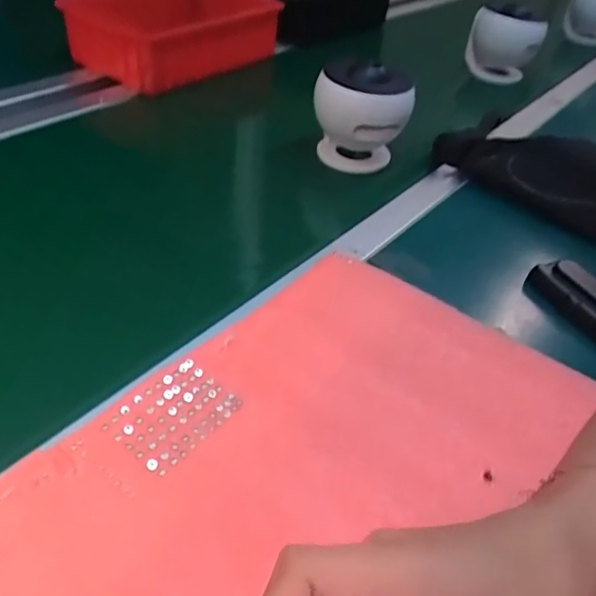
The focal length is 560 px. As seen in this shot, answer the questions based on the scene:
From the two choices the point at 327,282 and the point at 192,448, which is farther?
the point at 327,282

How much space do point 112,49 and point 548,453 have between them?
0.76 meters

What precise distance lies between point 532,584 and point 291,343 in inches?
11.09

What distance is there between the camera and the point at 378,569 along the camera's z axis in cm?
18.5

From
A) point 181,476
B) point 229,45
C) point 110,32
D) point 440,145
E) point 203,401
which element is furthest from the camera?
point 229,45

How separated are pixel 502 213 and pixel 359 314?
245 millimetres

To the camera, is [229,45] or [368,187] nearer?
[368,187]

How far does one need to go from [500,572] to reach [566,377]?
288 millimetres

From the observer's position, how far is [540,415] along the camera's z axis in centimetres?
41.7

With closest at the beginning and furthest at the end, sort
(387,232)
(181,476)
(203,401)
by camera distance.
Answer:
1. (181,476)
2. (203,401)
3. (387,232)

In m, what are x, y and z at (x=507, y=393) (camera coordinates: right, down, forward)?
(0.161, 0.073, 0.429)

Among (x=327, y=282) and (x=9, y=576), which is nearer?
(x=9, y=576)

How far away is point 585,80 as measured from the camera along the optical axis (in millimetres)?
880

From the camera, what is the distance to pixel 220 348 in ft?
1.41

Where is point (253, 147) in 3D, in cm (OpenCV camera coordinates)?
(-8.1, -27.7, 102.4)

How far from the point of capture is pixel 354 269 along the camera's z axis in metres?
0.50

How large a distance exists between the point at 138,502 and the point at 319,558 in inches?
7.22

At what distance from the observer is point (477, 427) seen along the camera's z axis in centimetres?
41.4

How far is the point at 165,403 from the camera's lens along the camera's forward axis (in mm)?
388

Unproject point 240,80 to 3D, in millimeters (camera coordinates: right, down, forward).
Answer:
(-91, -346, 889)

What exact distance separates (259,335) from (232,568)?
179mm

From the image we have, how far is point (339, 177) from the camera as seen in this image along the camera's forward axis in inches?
27.57

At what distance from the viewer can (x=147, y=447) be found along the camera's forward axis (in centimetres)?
36.2
